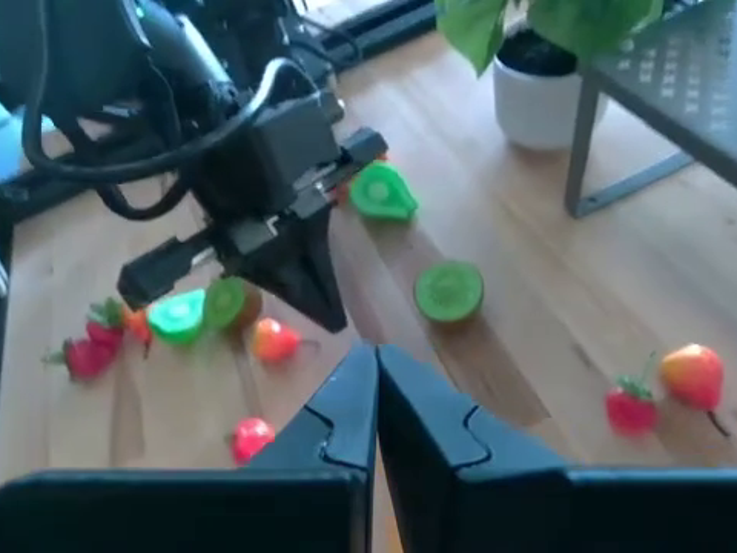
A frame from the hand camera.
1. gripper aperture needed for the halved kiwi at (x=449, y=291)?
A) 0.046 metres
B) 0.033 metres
A
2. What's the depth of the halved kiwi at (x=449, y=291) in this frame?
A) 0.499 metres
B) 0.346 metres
B
